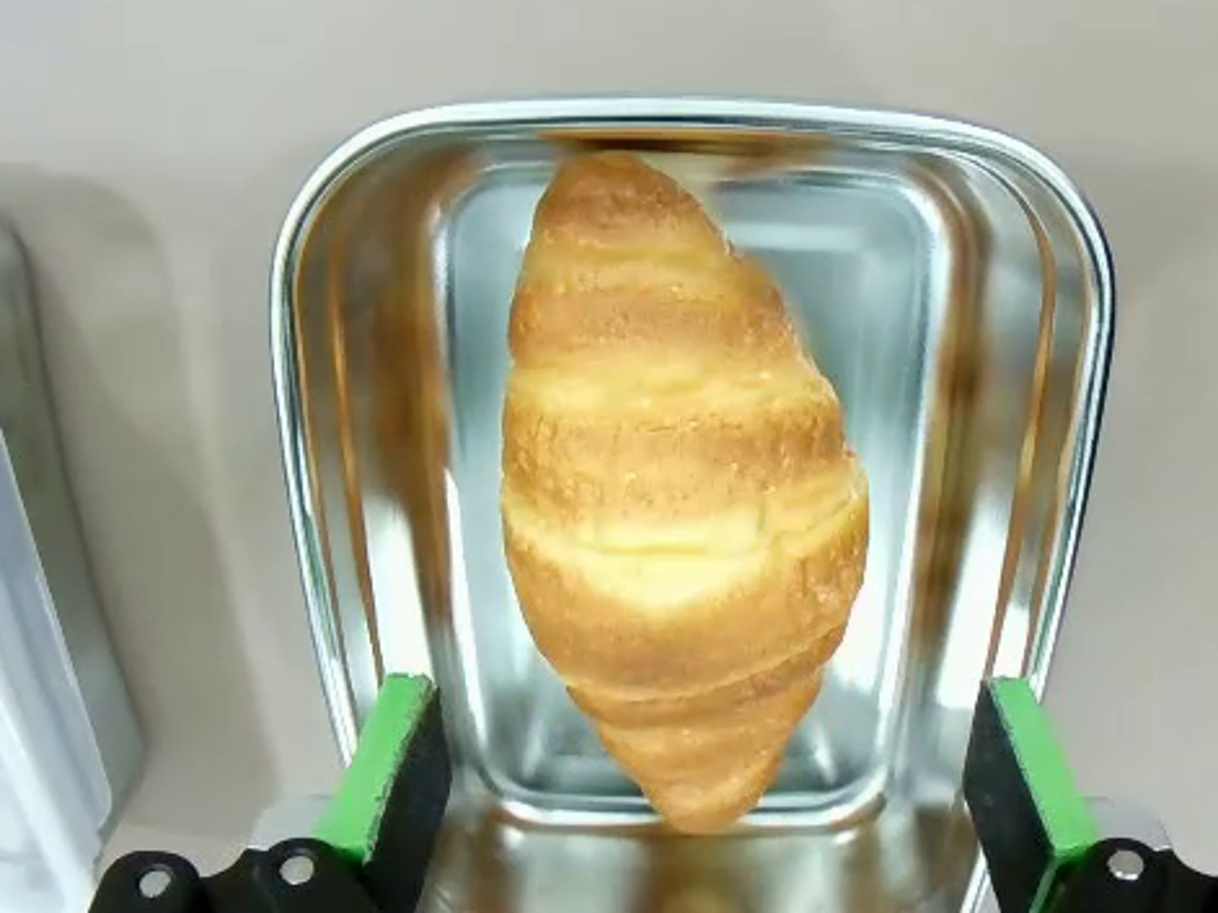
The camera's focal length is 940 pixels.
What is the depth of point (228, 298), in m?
0.184
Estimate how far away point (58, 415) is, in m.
0.191
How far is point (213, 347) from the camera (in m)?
0.187
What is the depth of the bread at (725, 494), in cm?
16.4
